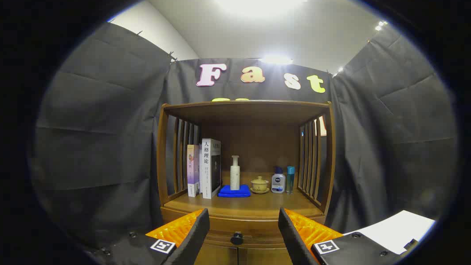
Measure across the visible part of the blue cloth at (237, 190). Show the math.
True size ≈ 12.4 cm
Edge pixels: (219, 190), (249, 190)
Size in the image = 249 − 219 = 30 px
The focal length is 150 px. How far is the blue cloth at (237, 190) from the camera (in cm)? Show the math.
Depth = focal length × true size ÷ size in the image = 150 × 12.4 ÷ 30 = 62.0 cm
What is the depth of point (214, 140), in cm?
57.7
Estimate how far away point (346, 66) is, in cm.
96.3
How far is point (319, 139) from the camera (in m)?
0.48
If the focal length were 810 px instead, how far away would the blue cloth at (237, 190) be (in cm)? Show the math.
Depth = focal length × true size ÷ size in the image = 810 × 12.4 ÷ 30 = 334.8 cm
